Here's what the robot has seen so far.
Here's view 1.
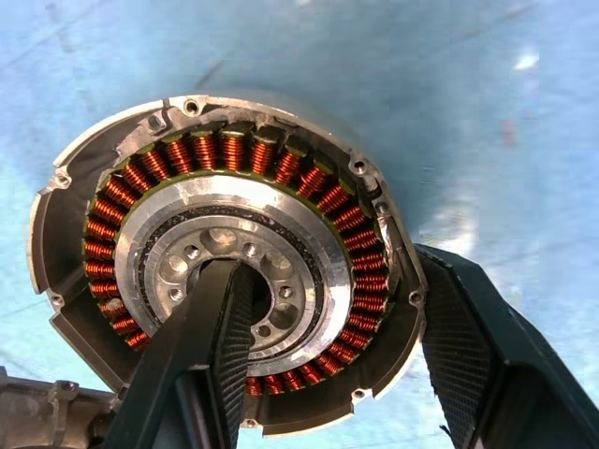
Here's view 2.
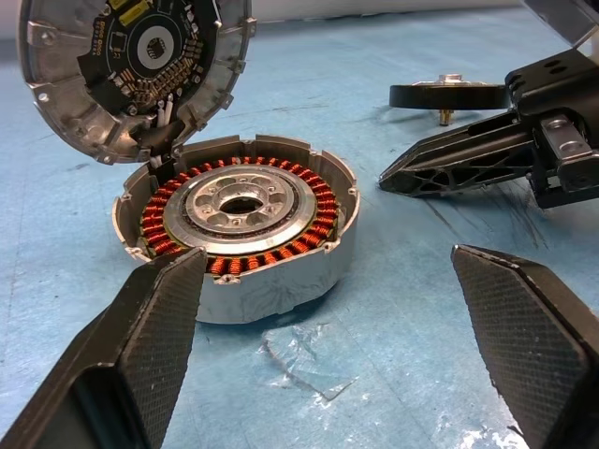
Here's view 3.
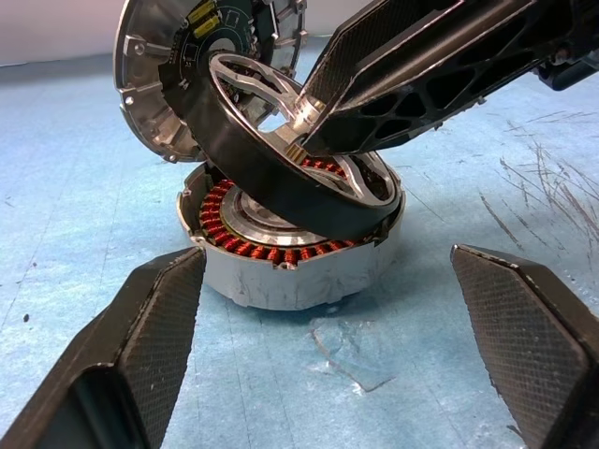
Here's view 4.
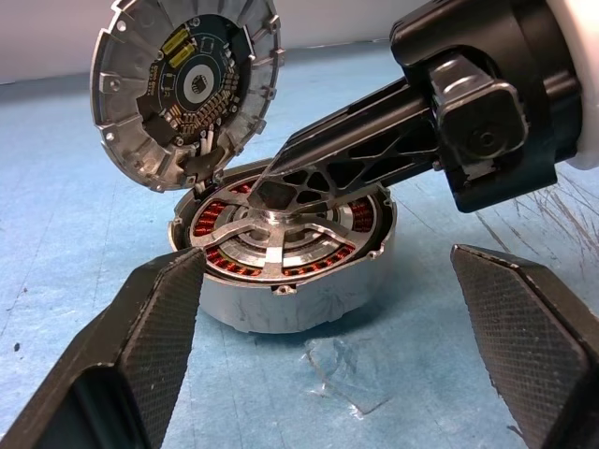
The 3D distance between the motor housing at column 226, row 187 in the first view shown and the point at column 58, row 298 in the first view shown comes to 6.1 cm.
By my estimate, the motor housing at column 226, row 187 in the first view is 8.7 cm from the camera.
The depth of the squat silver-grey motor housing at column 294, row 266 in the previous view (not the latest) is 13.8 cm.
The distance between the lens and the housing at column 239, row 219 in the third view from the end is 15.3 cm.
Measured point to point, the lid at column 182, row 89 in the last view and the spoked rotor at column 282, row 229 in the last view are 6.9 cm apart.
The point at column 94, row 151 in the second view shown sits 13.9 cm from the camera.
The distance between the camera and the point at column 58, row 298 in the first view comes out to 10.4 cm.
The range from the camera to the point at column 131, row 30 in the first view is 9.3 cm.
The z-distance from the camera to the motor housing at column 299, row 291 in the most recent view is 13.6 cm.
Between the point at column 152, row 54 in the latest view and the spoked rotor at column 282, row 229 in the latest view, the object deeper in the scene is the spoked rotor at column 282, row 229 in the latest view.
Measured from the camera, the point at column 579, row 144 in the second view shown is 14.3 cm away.
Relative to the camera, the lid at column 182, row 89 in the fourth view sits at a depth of 14.6 cm.
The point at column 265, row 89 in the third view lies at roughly 13.2 cm from the camera.
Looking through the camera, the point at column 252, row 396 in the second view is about 12.6 cm away.
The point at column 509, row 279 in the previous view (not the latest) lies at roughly 7.7 cm from the camera.
